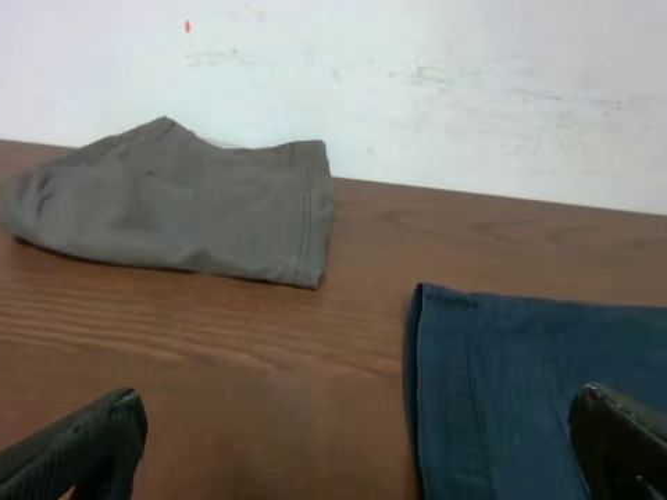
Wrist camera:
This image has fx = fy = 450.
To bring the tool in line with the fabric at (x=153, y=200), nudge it left.
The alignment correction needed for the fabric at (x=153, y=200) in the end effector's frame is 0.196 metres to the left and 0.073 metres down.
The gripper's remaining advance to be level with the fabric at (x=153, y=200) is 0.335 metres.
